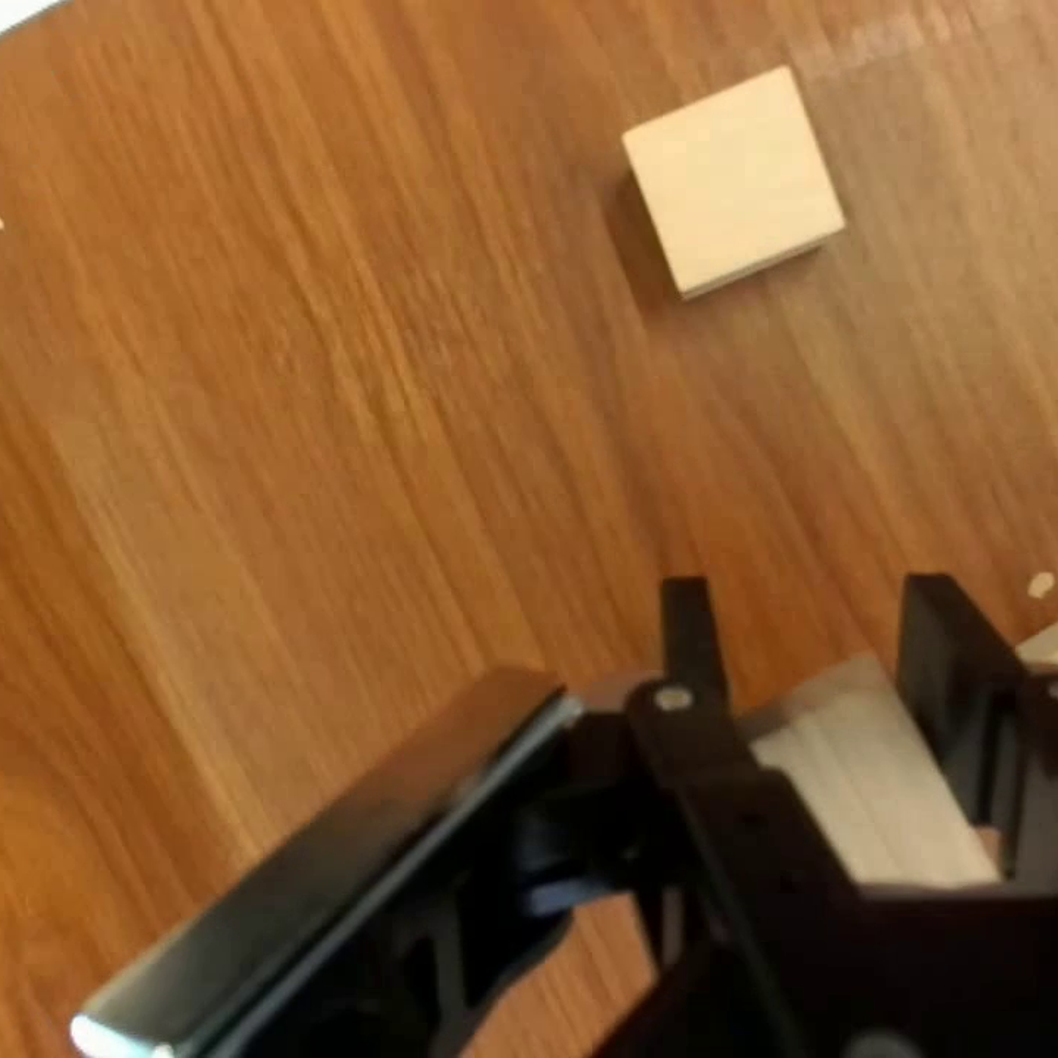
1. Measure the width of the pale wooden cube from the image.
1.2 inches
2. How far is the pale wooden cube from me, looking through this camera?
7.4 inches
